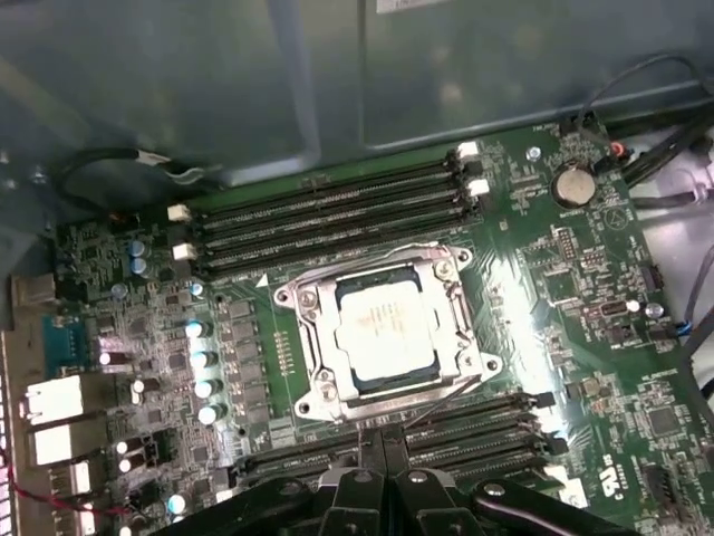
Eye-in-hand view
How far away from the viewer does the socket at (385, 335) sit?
213 millimeters
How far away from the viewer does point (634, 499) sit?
206 millimeters
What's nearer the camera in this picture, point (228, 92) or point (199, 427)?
point (228, 92)
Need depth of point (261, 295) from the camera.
225 millimeters
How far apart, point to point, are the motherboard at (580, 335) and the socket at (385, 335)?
99 millimeters
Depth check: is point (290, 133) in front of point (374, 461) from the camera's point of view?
no
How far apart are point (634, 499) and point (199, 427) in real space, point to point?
210 millimeters
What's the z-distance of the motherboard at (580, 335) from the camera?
220 millimeters
